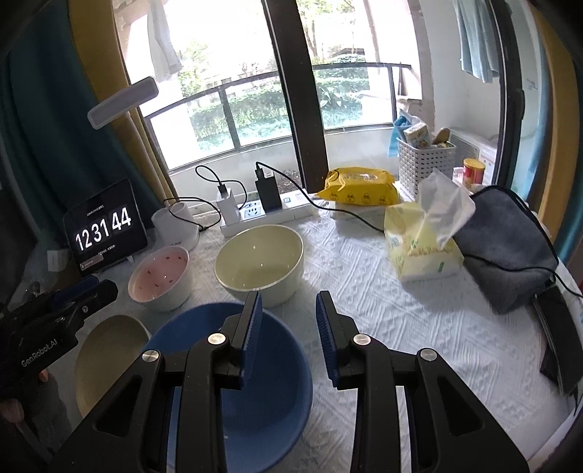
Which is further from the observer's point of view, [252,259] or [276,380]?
[252,259]

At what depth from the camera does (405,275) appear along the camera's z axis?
25.7 centimetres

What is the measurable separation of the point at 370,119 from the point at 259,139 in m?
1.07

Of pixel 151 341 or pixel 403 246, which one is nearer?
pixel 151 341

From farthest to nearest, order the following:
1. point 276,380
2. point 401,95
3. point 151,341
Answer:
point 401,95
point 276,380
point 151,341

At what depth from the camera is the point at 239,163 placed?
1.85 m

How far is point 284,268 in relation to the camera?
33.0 centimetres

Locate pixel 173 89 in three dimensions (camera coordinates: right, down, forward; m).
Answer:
(-0.974, -1.259, 1.415)

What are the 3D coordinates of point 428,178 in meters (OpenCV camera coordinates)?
(0.212, -0.089, 0.283)

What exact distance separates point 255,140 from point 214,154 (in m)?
0.40

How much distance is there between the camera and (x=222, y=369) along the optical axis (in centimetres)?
6.6

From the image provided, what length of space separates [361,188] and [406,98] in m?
1.97

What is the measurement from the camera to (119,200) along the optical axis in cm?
41.4

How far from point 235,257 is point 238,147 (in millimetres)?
1795

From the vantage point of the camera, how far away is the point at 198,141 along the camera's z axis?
1782mm

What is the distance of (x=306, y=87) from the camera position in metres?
0.43

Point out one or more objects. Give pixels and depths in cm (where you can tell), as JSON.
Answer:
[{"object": "beige plate", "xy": [106, 349]}, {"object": "blue bowl", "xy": [270, 393], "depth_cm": 19.3}, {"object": "yellow wipes pack", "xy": [357, 186], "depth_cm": 37.2}, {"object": "cream bowl", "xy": [261, 262], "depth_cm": 33.7}]

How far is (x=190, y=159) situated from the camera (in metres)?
1.88
